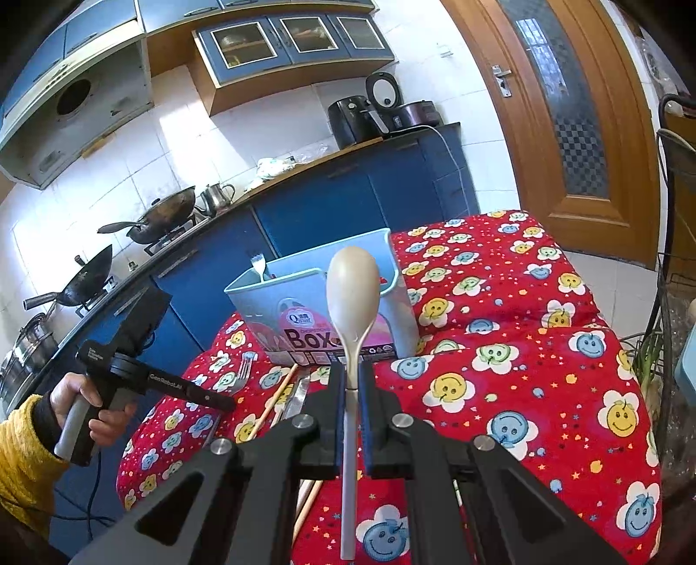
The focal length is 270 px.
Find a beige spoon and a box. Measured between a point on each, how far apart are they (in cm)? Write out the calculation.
Beige spoon: pixel (352, 286), depth ~ 12.9 cm
Box: pixel (283, 299), depth ~ 24.9 cm
Offset in the image plane ~ 6.4 cm
Depth offset = 24.9 - 12.9 = 12.0 cm
Total distance = sqrt(offset in the image plane**2 + depth offset**2) = sqrt(6.4**2 + 12.0**2) = 13.6 cm
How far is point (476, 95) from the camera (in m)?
0.98
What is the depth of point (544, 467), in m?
0.10
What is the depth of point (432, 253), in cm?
39.1
